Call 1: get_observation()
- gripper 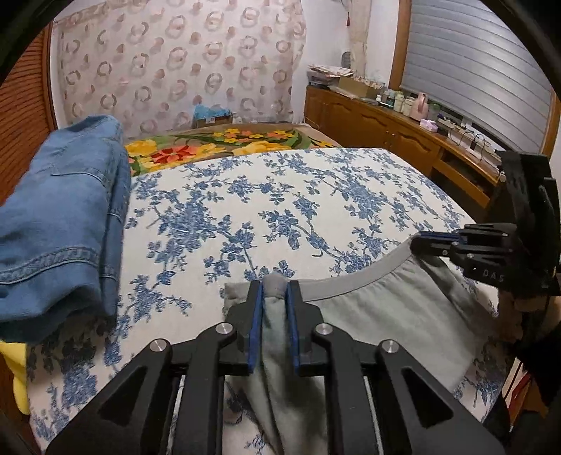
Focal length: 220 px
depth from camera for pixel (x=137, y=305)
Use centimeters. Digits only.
14.2

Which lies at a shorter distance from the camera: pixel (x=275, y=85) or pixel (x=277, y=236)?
pixel (x=277, y=236)

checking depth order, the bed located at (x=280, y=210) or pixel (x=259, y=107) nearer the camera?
bed located at (x=280, y=210)

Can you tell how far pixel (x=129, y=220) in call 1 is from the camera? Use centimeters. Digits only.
20.8

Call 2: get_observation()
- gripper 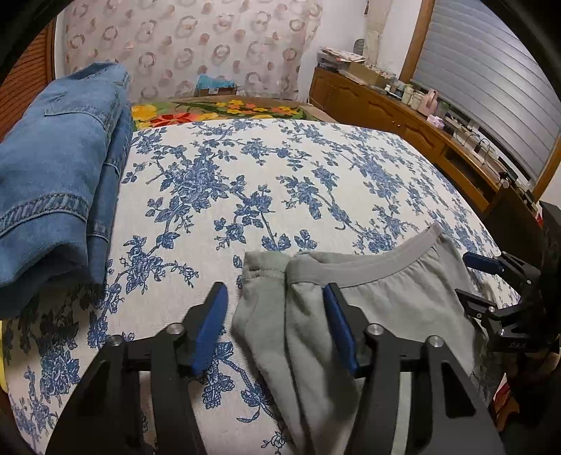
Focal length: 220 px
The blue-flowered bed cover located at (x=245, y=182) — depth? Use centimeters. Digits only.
19.1

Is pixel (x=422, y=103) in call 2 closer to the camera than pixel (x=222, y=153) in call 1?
No

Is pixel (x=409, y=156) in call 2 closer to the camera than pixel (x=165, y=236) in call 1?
No

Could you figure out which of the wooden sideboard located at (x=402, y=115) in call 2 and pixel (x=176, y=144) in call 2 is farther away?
wooden sideboard located at (x=402, y=115) in call 2

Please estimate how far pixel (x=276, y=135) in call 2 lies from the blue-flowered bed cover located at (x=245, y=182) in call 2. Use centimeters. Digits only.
11.2

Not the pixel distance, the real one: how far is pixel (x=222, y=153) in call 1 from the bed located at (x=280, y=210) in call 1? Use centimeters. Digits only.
82.5

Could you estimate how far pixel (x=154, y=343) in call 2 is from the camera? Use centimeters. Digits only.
6.4

